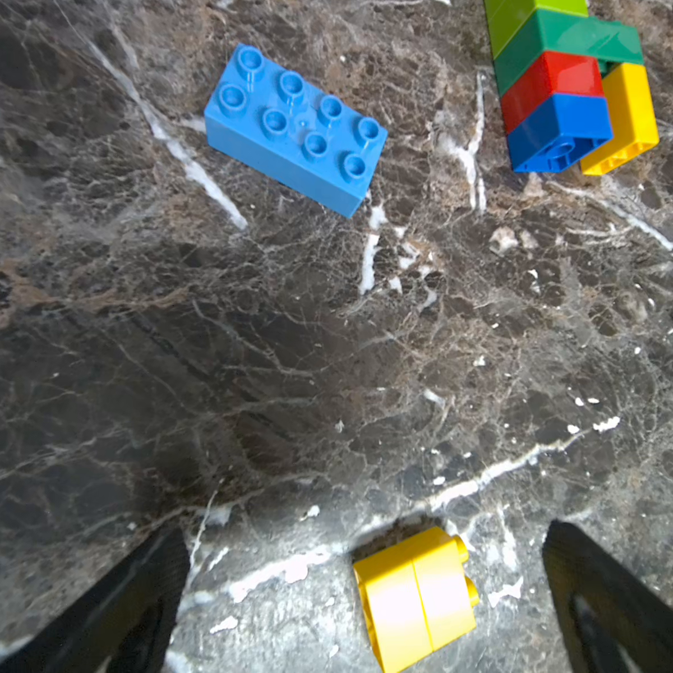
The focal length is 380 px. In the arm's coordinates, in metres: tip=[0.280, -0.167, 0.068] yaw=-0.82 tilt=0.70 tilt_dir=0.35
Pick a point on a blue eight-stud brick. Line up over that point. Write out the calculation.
Blue eight-stud brick: pixel (294, 127)
Going straight down, the gripper lands at: (316, 489)
Offset right in the image ≈ -0.015 m
Offset up in the image ≈ 0.128 m
Image right, in the arm's axes = (cos(yaw), sin(yaw)) = (cos(-0.82), sin(-0.82)) = (0.682, -0.731)
Image up, in the arm's axes = (-sin(yaw), cos(yaw)) = (0.731, 0.682)
Move = offset right × image right + offset up × image up = -0.015 × (0.682, -0.731) + 0.128 × (0.731, 0.682) = (0.083, 0.098) m
Goal = tip + move = (0.280, -0.167) + (0.083, 0.098) = (0.363, -0.069) m
Length of the move = √(0.083² + 0.098²) = 0.128 m
Lined up to begin with (within 0.02 m)? 0.128 ≥ 0.02, so no
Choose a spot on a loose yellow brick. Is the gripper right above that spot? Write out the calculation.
Loose yellow brick: pixel (416, 598)
Going straight down, the gripper lands at: (316, 489)
Offset right in the image ≈ 0.034 m
Offset up in the image ≈ -0.035 m
Image right, in the arm's axes = (cos(yaw), sin(yaw)) = (cos(-0.82), sin(-0.82)) = (0.682, -0.731)
Image up, in the arm's axes = (-sin(yaw), cos(yaw)) = (0.731, 0.682)
Move = offset right × image right + offset up × image up = 0.034 × (0.682, -0.731) + (-0.035) × (0.731, 0.682) = (-0.002, -0.049) m
Goal = tip + move = (0.280, -0.167) + (-0.002, -0.049) = (0.278, -0.216) m
Length of the move = √((-0.002)² + (-0.049)²) = 0.049 m
Lined up (within 0.02 m)? 0.049 ≥ 0.02, so no
